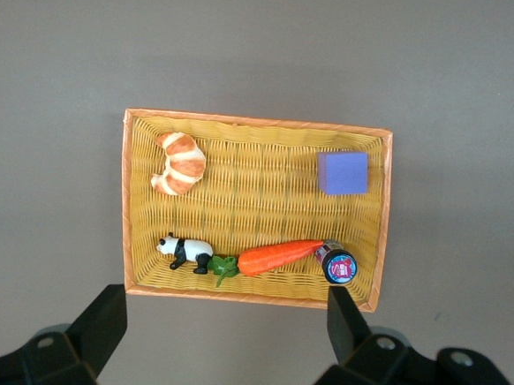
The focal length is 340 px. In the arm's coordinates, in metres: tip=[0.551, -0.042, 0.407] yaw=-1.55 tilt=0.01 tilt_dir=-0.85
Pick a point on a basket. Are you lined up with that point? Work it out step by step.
Basket: at (258, 197)
Spot straight below the gripper: (241, 193)
Gap right in the picture ≈ 0.028 m
Gap up in the picture ≈ -0.007 m
Picture right, in the arm's axes = (cos(yaw), sin(yaw)) = (cos(-1.55), sin(-1.55)) = (0.021, -1.000)
Picture up, in the arm's axes = (-sin(yaw), cos(yaw)) = (1.000, 0.021)
Move = gap right · picture right + gap up · picture up = 0.028 · (0.021, -1.000) + (-0.007) · (1.000, 0.021) = (-0.006, -0.028) m
New position = tip + move = (0.551, -0.042) + (-0.006, -0.028) = (0.545, -0.070) m
Distance to move = √((-0.006)² + (-0.028)²) = 0.029 m
Lined up (within 0.02 m)? 0.029 ≥ 0.02, so no
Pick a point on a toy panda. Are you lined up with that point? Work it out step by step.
Toy panda: at (187, 250)
Spot straight below the gripper: (241, 193)
Gap right in the picture ≈ -0.088 m
Gap up in the picture ≈ -0.087 m
Picture right, in the arm's axes = (cos(yaw), sin(yaw)) = (cos(-1.55), sin(-1.55)) = (0.021, -1.000)
Picture up, in the arm's axes = (-sin(yaw), cos(yaw)) = (1.000, 0.021)
Move = gap right · picture right + gap up · picture up = -0.088 · (0.021, -1.000) + (-0.087) · (1.000, 0.021) = (-0.089, 0.086) m
New position = tip + move = (0.551, -0.042) + (-0.089, 0.086) = (0.462, 0.044) m
Distance to move = √((-0.089)² + 0.086²) = 0.124 m
Lined up (within 0.02 m)? 0.124 ≥ 0.02, so no
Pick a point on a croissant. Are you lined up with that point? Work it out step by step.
Croissant: at (185, 163)
Spot straight below the gripper: (241, 193)
Gap right in the picture ≈ -0.081 m
Gap up in the picture ≈ 0.053 m
Picture right, in the arm's axes = (cos(yaw), sin(yaw)) = (cos(-1.55), sin(-1.55)) = (0.021, -1.000)
Picture up, in the arm's axes = (-sin(yaw), cos(yaw)) = (1.000, 0.021)
Move = gap right · picture right + gap up · picture up = -0.081 · (0.021, -1.000) + 0.053 · (1.000, 0.021) = (0.051, 0.082) m
New position = tip + move = (0.551, -0.042) + (0.051, 0.082) = (0.602, 0.040) m
Distance to move = √(0.051² + 0.082²) = 0.097 m
Lined up (within 0.02 m)? 0.097 ≥ 0.02, so no
